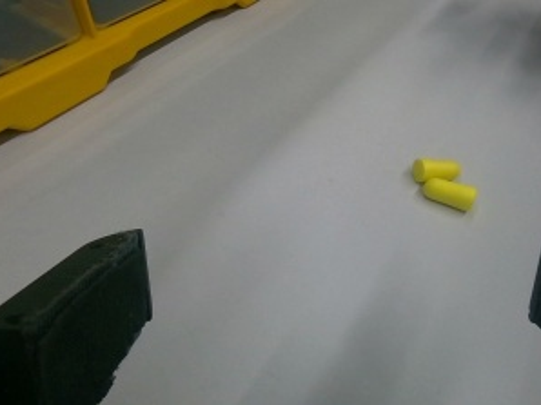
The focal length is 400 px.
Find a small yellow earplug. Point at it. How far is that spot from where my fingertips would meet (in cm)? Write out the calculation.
Where the fingertips would meet: at (338, 244), depth ≈ 11.4 cm
Small yellow earplug: at (452, 195), depth ≈ 19.5 cm
Forward = object depth − fingertip depth = 19.5 − 11.4 = 8.1 cm
Right of the fingertips ≈ 6.4 cm
Down from the fingertips ≈ -1.9 cm
Distance = √(forward² + right² + down²) = √(8.1² + 6.4² + (-1.9)²) = 10.5 cm
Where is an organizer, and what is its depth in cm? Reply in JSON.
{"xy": [20, 57], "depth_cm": 19.9}
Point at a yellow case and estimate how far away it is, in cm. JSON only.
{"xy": [15, 102], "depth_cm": 19.3}
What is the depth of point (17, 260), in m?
0.162
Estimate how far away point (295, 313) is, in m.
0.159
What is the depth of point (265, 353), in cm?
14.8
